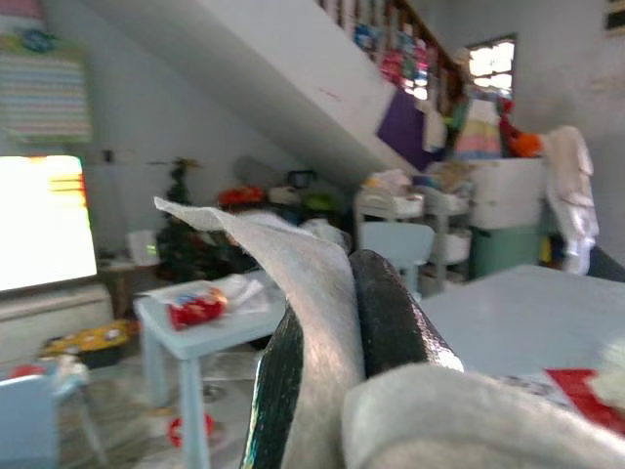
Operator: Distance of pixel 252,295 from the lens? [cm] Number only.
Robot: 146.5
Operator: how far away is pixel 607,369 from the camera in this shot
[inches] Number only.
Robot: 17.0
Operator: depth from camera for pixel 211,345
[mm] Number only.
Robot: 1154
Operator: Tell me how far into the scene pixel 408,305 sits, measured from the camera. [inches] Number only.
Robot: 2.9
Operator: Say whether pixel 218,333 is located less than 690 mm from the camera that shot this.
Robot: no
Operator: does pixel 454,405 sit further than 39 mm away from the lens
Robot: yes
